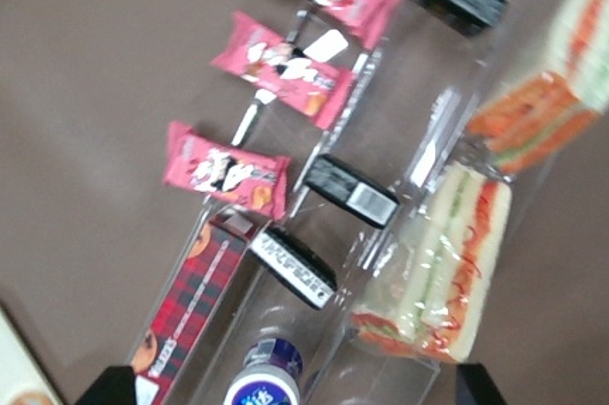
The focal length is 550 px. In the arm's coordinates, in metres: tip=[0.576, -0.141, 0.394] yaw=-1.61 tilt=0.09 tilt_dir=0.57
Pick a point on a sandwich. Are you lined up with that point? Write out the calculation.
Sandwich: at (437, 270)
Going straight down, the gripper lands at: (347, 215)
Error right in the picture ≈ 0.061 m
Error up in the picture ≈ -0.011 m
Picture right, in the arm's axes = (cos(yaw), sin(yaw)) = (cos(-1.61), sin(-1.61)) = (-0.039, -0.999)
Picture up, in the arm's axes = (-sin(yaw), cos(yaw)) = (0.999, -0.039)
Move = error right × picture right + error up × picture up = 0.061 × (-0.039, -0.999) + (-0.011) × (0.999, -0.039) = (-0.013, -0.061) m
Target = tip + move = (0.576, -0.141) + (-0.013, -0.061) = (0.563, -0.202) m
Length of the move = √((-0.013)² + (-0.061)²) = 0.062 m
Lined up (within 0.02 m)? 0.062 ≥ 0.02, so no
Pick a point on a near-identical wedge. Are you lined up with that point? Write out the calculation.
Near-identical wedge: at (565, 71)
Going straight down, the gripper lands at: (347, 215)
Error right in the picture ≈ 0.140 m
Error up in the picture ≈ 0.109 m
Picture right, in the arm's axes = (cos(yaw), sin(yaw)) = (cos(-1.61), sin(-1.61)) = (-0.039, -0.999)
Picture up, in the arm's axes = (-sin(yaw), cos(yaw)) = (0.999, -0.039)
Move = error right × picture right + error up × picture up = 0.140 × (-0.039, -0.999) + 0.109 × (0.999, -0.039) = (0.103, -0.144) m
Target = tip + move = (0.576, -0.141) + (0.103, -0.144) = (0.679, -0.285) m
Length of the move = √(0.103² + (-0.144)²) = 0.177 m
Lined up (within 0.02 m)? 0.177 ≥ 0.02, so no
